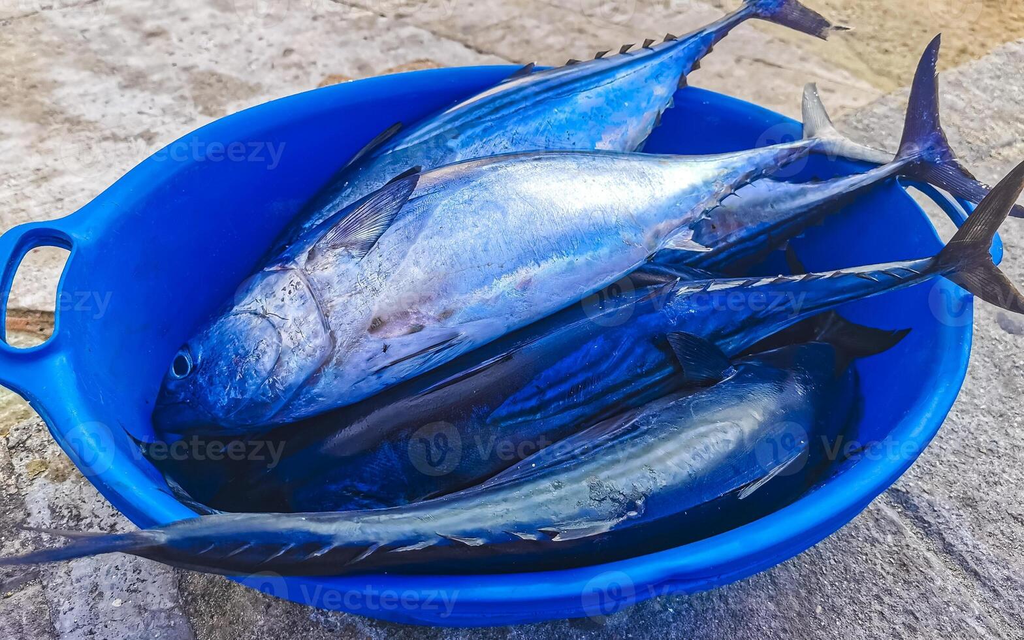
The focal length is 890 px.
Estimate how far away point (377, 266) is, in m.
0.626
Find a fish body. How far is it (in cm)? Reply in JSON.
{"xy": [560, 490], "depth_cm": 55.2}
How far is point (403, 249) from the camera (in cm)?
63.0
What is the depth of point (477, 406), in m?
0.624
